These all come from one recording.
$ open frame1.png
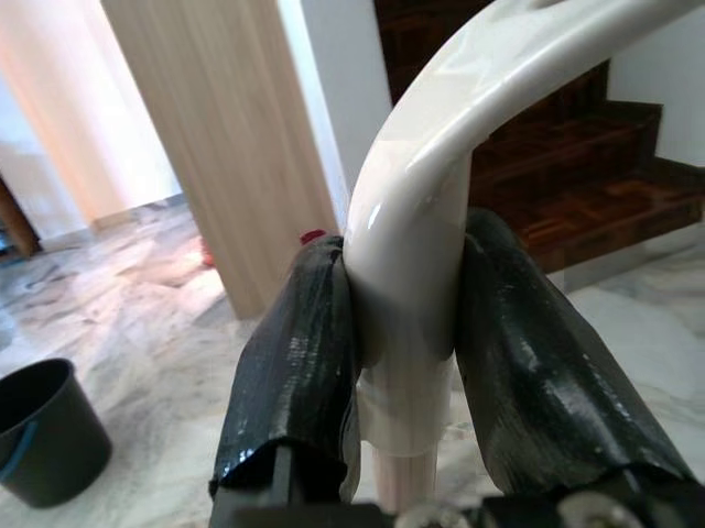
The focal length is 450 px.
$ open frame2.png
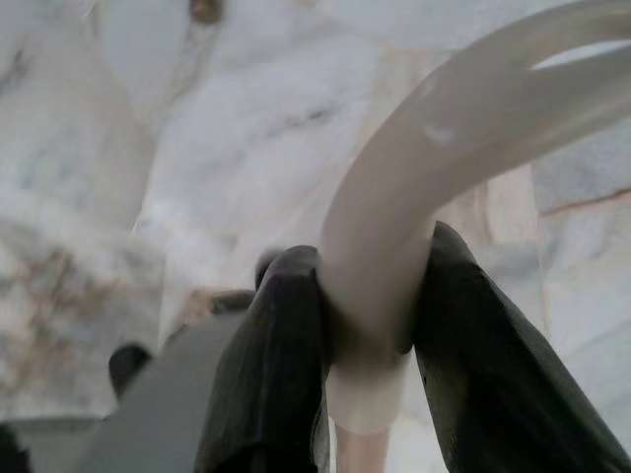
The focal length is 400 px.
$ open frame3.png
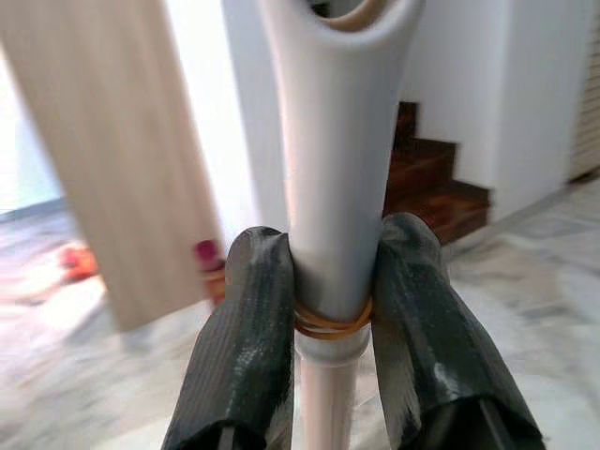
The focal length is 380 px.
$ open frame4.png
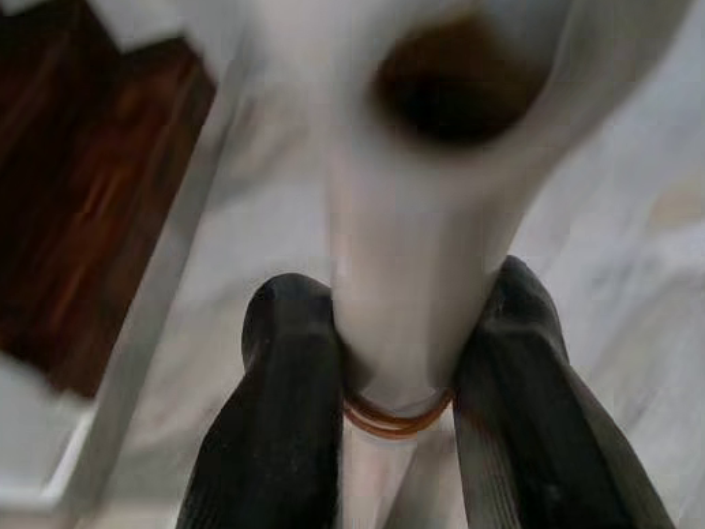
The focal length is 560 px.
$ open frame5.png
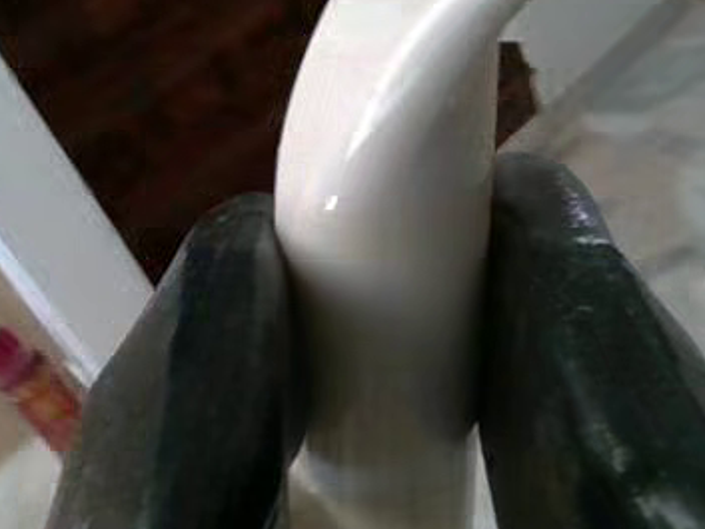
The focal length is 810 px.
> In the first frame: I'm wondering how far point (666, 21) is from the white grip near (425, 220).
5.1cm
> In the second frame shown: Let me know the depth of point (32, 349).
63.5cm
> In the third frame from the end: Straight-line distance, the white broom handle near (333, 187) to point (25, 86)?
118.5cm
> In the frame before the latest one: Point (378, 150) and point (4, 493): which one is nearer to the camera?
point (378, 150)
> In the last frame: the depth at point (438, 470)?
9.2cm
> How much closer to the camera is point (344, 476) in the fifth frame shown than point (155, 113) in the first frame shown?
112.4cm
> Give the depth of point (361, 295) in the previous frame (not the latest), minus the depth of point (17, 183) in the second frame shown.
-56.0cm
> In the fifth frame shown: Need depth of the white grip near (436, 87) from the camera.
6.4cm
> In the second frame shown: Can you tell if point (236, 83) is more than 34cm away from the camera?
yep
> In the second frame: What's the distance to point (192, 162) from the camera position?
63.4cm
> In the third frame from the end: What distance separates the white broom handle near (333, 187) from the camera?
7.0cm
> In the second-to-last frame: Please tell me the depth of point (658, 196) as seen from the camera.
86.8cm
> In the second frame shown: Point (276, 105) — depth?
63.4cm
